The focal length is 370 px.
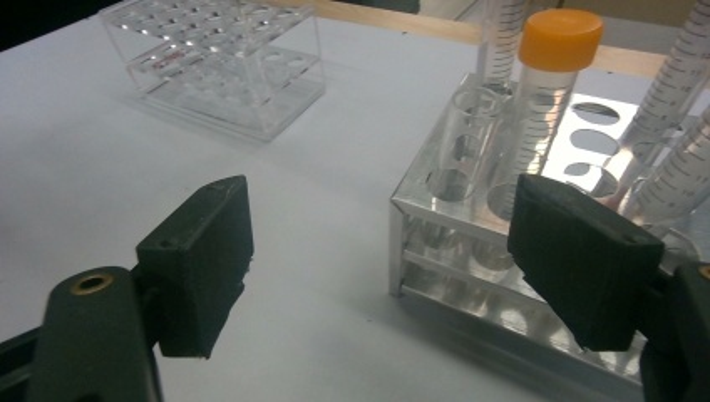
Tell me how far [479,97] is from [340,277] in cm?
11.6

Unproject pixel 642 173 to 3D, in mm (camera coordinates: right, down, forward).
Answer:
(108, -10, 136)

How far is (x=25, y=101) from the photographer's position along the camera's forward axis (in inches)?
13.42

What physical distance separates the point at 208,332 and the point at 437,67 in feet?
1.079

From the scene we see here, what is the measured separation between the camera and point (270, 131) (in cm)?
27.7

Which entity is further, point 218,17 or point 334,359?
point 218,17

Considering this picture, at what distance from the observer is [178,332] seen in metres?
0.070

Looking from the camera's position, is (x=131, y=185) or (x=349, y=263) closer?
(x=349, y=263)

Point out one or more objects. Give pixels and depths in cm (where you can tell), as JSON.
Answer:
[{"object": "clear plastic rack", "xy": [226, 57]}, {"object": "empty uncapped tube", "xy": [469, 136], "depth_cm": 15.7}, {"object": "orange-capped tube", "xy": [546, 109], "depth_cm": 11.6}, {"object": "metal rack", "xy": [419, 243], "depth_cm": 15.7}]

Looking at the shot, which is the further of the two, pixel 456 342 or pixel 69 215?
pixel 69 215

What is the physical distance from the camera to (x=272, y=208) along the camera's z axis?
0.766 ft

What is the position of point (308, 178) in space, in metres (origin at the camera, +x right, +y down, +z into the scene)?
(-0.031, -0.015, 0.251)

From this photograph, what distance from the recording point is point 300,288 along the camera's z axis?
0.193m

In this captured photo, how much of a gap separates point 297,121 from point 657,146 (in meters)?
0.232

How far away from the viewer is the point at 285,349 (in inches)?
6.79

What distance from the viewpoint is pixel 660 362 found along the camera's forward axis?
6.3cm

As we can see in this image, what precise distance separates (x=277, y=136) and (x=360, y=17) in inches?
11.36

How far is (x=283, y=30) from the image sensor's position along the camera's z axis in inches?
9.94
